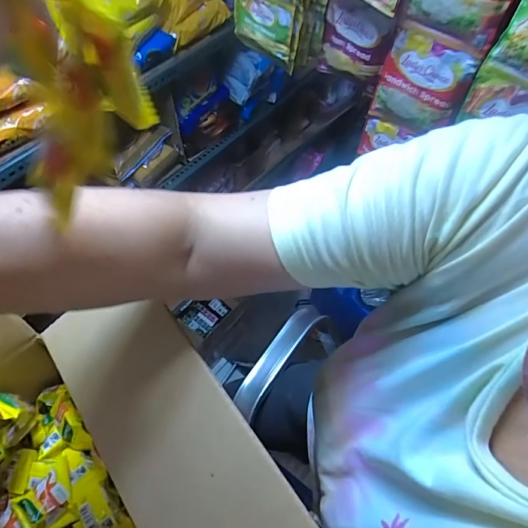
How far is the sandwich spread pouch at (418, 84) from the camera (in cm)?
47.6
